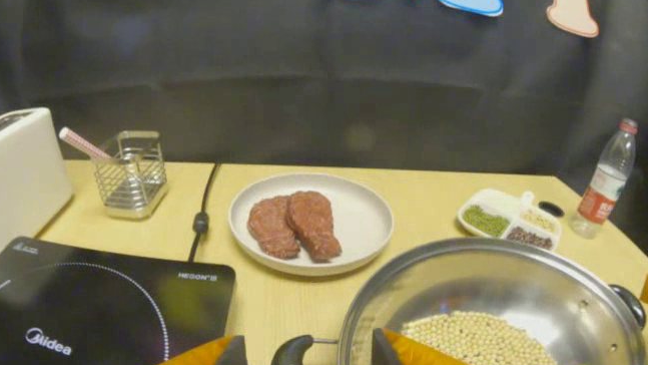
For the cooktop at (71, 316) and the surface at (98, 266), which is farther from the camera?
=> the surface at (98, 266)
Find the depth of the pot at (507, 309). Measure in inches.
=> 11.1 inches
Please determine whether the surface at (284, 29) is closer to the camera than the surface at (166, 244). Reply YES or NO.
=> NO
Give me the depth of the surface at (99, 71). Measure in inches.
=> 19.2 inches
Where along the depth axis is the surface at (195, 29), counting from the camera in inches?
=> 19.2 inches
